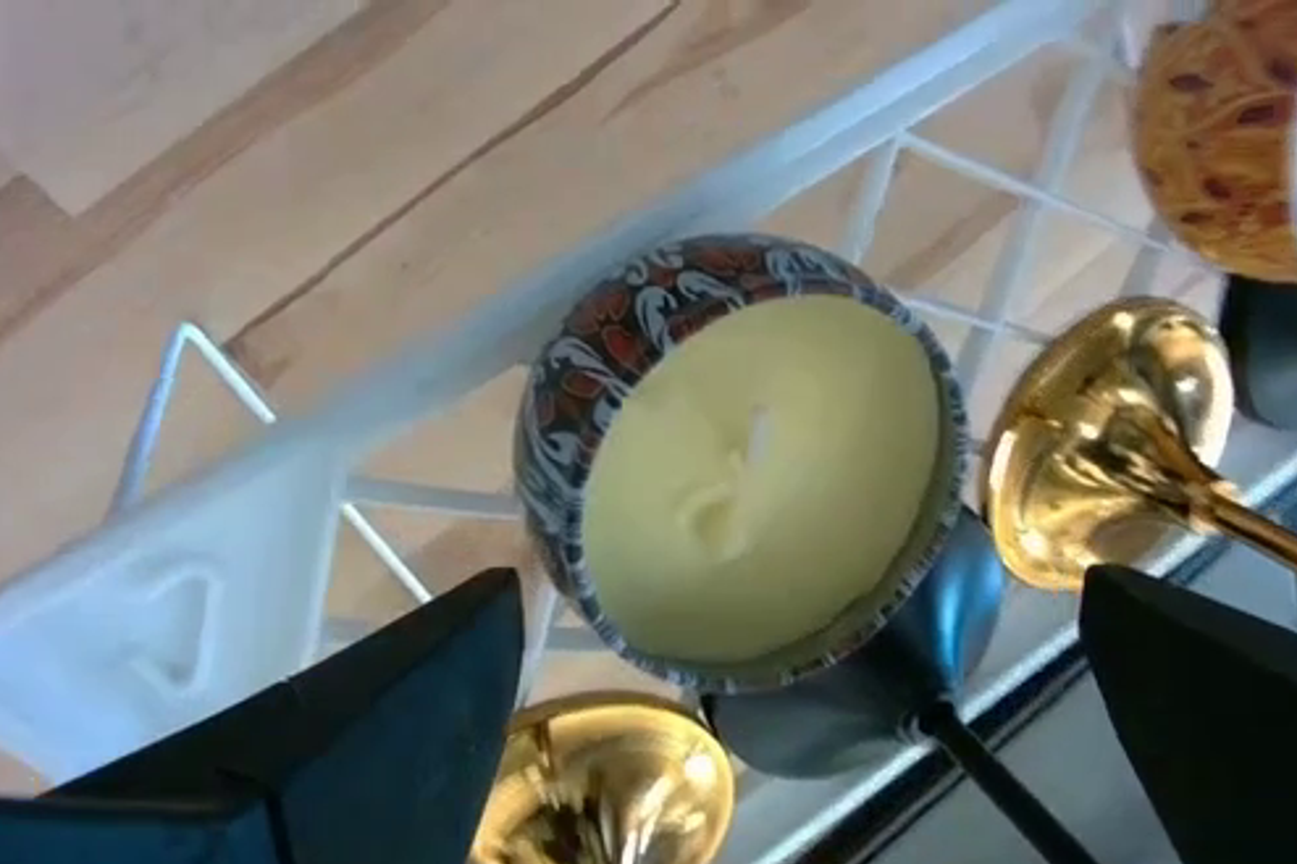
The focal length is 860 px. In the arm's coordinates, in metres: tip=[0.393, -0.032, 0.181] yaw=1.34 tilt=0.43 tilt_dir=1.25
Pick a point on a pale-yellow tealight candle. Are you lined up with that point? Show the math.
Pale-yellow tealight candle: pixel (762, 468)
Spot straight below the gripper: (766, 558)
Gap right in the picture ≈ -0.001 m
Gap up in the picture ≈ 0.014 m
Picture right, in the arm's axes = (cos(yaw), sin(yaw)) = (cos(1.34), sin(1.34)) = (0.229, 0.973)
Picture up, in the arm's axes = (-sin(yaw), cos(yaw)) = (-0.973, 0.229)
Move = gap right * picture right + gap up * picture up = -0.001 * (0.229, 0.973) + 0.014 * (-0.973, 0.229) = (-0.014, 0.002) m
Target = tip + move = (0.393, -0.032) + (-0.014, 0.002) = (0.379, -0.030) m
Distance to move = sqrt((-0.014)^2 + 0.002^2) = 0.014 m
Lined up (within 0.02 m)? 0.014 < 0.02, so yes
